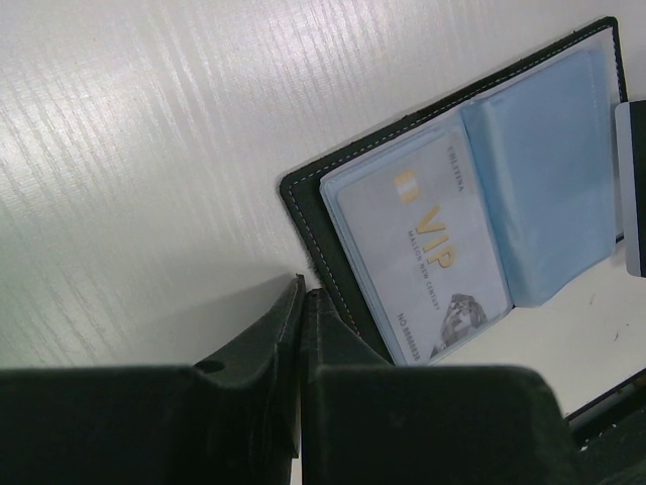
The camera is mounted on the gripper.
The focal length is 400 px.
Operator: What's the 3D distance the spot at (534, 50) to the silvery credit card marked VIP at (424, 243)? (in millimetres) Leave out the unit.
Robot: 91
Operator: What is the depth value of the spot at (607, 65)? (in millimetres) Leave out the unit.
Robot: 165
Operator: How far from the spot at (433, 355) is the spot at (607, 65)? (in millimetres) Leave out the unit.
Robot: 143
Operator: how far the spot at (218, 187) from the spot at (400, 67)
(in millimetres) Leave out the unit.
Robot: 78
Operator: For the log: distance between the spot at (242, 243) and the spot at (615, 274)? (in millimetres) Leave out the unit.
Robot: 197
